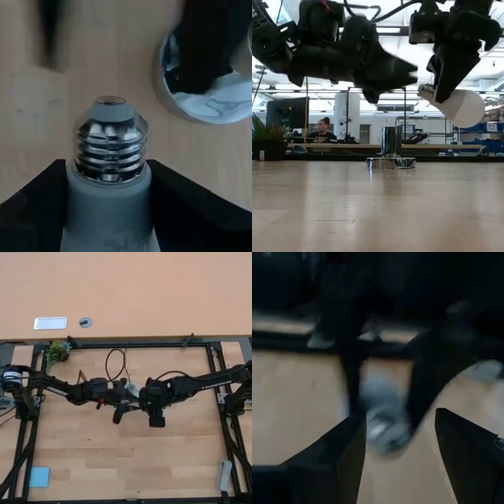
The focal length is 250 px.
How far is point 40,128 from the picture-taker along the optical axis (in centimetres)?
20.2

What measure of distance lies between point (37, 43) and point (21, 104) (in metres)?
0.05

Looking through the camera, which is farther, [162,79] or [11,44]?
[162,79]

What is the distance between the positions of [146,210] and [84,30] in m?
0.17

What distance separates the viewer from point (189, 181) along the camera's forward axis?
0.292 ft

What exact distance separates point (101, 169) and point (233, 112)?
183mm

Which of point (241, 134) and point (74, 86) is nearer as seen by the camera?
point (74, 86)

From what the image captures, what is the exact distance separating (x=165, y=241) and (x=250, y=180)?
0.603ft

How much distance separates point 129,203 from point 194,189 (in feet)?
0.07

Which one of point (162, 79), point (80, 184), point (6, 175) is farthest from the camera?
point (162, 79)

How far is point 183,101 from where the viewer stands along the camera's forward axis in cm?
22.3

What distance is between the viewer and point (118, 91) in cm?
21.7

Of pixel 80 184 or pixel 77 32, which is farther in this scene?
pixel 77 32

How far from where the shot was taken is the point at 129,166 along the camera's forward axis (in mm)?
85

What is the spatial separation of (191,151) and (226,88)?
0.06 meters

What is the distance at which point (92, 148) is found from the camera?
0.275ft

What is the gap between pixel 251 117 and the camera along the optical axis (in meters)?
0.24

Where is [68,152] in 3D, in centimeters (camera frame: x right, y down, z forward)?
(-4.8, 2.2, 20.8)

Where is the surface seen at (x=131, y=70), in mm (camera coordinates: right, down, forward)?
(4, -47, 220)

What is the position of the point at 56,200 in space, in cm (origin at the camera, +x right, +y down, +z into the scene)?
(-2.2, 2.3, 7.6)

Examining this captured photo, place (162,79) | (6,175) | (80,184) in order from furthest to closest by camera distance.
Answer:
(162,79) > (6,175) > (80,184)

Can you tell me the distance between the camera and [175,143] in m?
0.23

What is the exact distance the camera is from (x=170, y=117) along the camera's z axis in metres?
0.23
